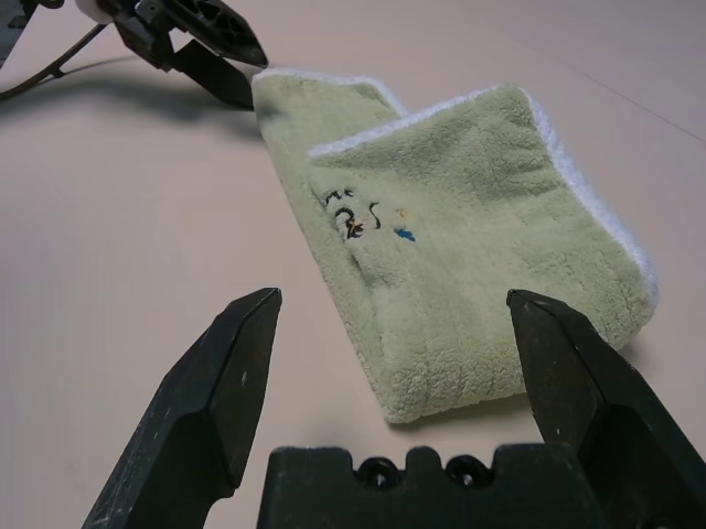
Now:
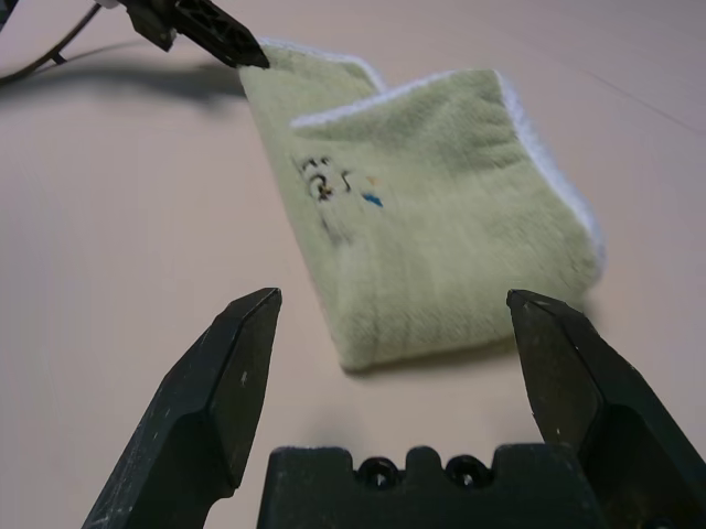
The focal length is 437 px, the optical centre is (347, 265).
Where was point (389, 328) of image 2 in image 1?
[441, 382]
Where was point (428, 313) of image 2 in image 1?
[479, 362]
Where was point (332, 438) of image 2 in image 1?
hidden
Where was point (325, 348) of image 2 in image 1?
[366, 400]
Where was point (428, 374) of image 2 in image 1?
[477, 425]
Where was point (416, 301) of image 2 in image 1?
[466, 349]
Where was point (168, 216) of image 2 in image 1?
[183, 249]
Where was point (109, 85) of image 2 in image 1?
[111, 101]
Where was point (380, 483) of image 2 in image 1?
on the gripper
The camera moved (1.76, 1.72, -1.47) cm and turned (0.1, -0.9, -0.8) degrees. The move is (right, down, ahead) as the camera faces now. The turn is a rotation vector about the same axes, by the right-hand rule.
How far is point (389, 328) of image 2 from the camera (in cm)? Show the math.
In image 1: (441, 382)
Lens distortion: small
With the camera's turn undone = (441, 382) rotated by (-0.1, 0.9, 0.8) degrees = (447, 385)
Disparity in x = 447 - 389 = 58 px
Pixels from centre = 447 - 347 = 100 px
Depth = (focal length * move right - pixels from centre * move ahead) / disparity = (437 * 1.76 - 100 * (-1.47)) / 58 = (769.12 - (-147)) / 58 = 916.12 / 58 = 15.8 cm
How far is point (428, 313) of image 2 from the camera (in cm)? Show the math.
In image 1: (479, 362)
Lens distortion: small
With the camera's turn undone = (479, 362) rotated by (-0.1, 0.9, 0.8) degrees = (485, 365)
Disparity in x = 485 - 428 = 57 px
Pixels from centre = 485 - 347 = 138 px
Depth = (focal length * move right - pixels from centre * move ahead) / disparity = (437 * 1.76 - 138 * (-1.47)) / 57 = (769.12 - (-202.86)) / 57 = 971.98 / 57 = 17.1 cm
